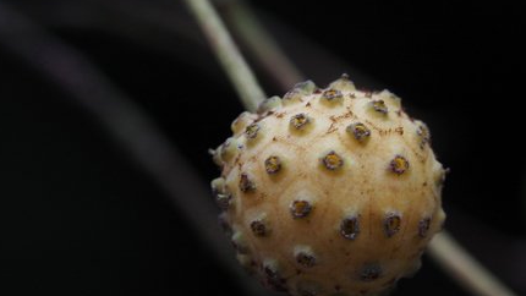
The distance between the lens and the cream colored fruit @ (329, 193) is 13.3 centimetres.
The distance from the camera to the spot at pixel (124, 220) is 25.0 centimetres.
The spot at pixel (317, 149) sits 13.4 centimetres from the camera.
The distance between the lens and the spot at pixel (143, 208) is 25.0 centimetres.
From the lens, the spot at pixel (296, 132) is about 13.5 centimetres away.
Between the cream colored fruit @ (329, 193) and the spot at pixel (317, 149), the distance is 0.4 centimetres.
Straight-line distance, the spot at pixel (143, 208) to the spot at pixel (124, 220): 0.4 centimetres.
